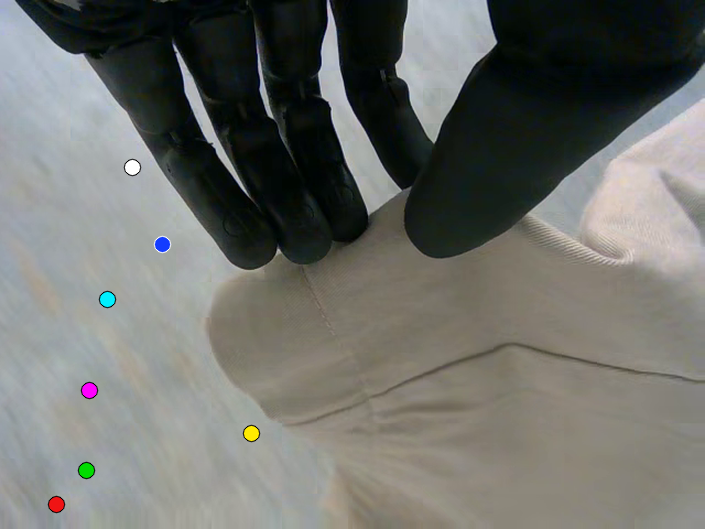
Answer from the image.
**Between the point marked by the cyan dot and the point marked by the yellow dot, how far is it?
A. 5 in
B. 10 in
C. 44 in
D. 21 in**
B.

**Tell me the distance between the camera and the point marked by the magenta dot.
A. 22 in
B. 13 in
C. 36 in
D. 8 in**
A.

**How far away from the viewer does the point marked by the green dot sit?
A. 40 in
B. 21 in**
B.

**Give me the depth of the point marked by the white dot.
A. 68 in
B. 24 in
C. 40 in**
B.

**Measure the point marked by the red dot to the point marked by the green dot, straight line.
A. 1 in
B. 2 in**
B.

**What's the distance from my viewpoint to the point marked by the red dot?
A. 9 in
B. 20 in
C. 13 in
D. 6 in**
B.

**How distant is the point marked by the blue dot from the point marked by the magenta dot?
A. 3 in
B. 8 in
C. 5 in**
B.

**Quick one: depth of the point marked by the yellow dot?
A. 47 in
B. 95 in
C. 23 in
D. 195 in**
C.

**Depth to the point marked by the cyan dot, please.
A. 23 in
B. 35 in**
A.

